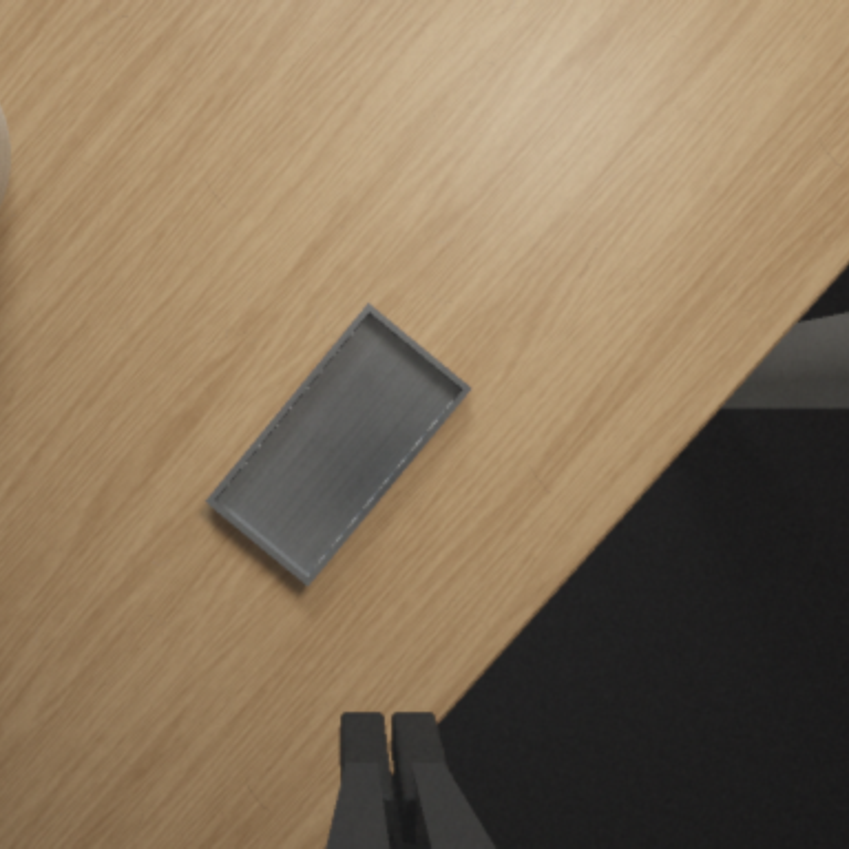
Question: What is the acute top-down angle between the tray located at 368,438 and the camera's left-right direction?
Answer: 50 deg

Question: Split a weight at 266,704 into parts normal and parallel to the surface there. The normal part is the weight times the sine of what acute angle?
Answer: 90 deg

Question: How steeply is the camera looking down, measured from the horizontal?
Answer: 85 deg

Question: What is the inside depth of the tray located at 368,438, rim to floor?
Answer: 8mm

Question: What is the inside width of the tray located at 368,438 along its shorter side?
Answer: 54mm

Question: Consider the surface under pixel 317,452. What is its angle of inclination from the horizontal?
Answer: 0 deg

